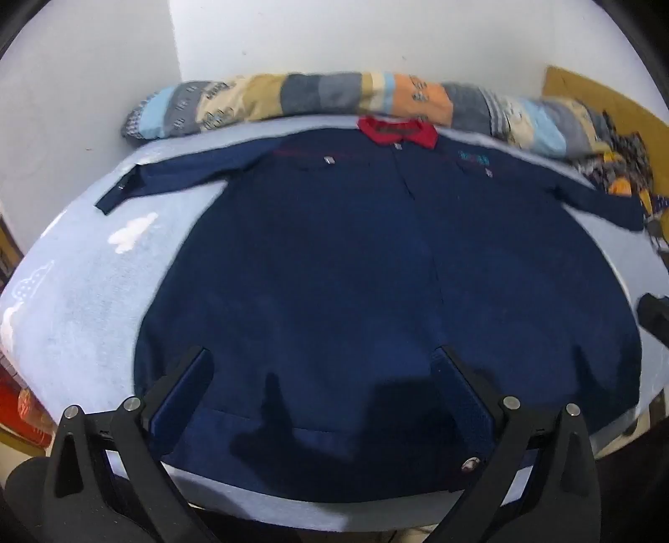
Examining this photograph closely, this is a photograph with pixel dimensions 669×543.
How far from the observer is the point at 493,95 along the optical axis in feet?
1.508

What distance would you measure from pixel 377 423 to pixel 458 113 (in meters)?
0.718

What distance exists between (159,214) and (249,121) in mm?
468

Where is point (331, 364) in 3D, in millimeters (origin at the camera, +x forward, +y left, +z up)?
(146, -6, -52)

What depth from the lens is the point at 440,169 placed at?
0.323 m

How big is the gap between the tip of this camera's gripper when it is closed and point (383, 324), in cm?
5.0

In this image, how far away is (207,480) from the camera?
3.92 inches

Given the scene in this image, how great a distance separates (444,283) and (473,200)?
0.156m

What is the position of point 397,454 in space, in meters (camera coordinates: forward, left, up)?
(0.108, -0.040, -0.094)

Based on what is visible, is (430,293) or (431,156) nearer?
(430,293)

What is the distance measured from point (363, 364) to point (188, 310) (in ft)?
0.457

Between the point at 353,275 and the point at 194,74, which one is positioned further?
the point at 194,74

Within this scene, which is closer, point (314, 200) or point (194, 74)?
point (314, 200)

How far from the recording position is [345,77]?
21.08 inches

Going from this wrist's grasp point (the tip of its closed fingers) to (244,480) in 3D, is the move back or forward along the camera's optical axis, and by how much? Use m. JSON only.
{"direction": "back", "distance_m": 0.029}

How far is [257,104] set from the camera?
57.4cm

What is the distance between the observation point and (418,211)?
0.805ft

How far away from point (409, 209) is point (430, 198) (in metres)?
0.041

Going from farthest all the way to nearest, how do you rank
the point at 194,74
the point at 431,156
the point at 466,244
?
the point at 194,74 → the point at 431,156 → the point at 466,244

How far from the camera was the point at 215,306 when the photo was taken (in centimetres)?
18.4

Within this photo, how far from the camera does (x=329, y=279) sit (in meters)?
0.186

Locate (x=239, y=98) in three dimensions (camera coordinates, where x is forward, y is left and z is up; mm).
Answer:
(565, 228, 496)

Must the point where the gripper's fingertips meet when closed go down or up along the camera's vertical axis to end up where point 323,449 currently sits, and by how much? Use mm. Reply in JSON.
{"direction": "down", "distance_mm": 57}

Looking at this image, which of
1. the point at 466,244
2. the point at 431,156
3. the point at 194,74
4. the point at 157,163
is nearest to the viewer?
the point at 466,244

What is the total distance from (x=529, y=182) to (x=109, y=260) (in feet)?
2.135

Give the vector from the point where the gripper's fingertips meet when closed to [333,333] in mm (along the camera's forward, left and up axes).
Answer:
(28, -8, -1)

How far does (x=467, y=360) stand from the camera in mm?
139
